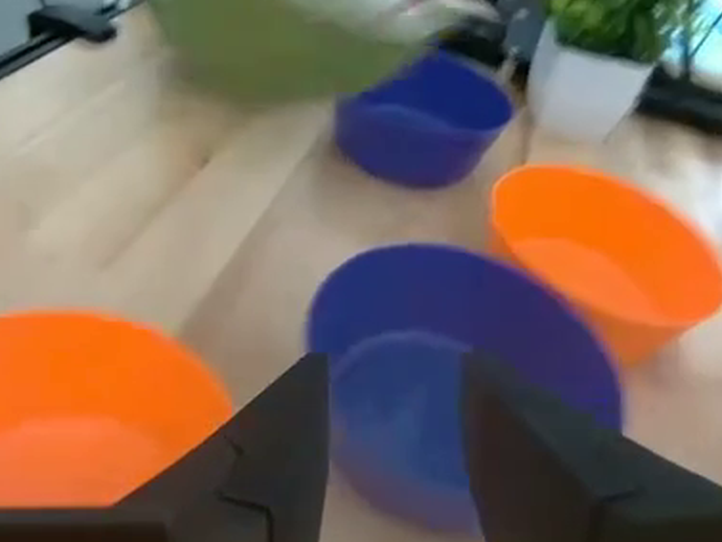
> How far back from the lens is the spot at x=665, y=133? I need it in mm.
The depth is 524 mm.
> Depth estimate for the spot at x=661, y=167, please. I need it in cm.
The depth is 47.5 cm.
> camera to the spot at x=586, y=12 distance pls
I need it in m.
Roughly 0.413 m from the viewpoint.
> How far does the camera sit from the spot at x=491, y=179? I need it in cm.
It's 41.1 cm away.
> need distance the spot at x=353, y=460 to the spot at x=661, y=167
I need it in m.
I get 0.377 m.
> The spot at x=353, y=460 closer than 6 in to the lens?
no
